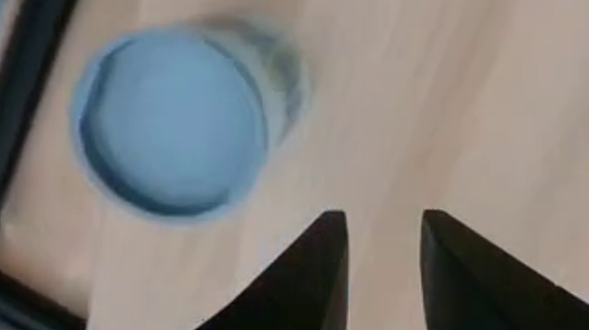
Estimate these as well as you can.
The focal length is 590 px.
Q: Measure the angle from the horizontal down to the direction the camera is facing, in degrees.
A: 67
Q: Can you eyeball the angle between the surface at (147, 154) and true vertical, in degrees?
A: 85
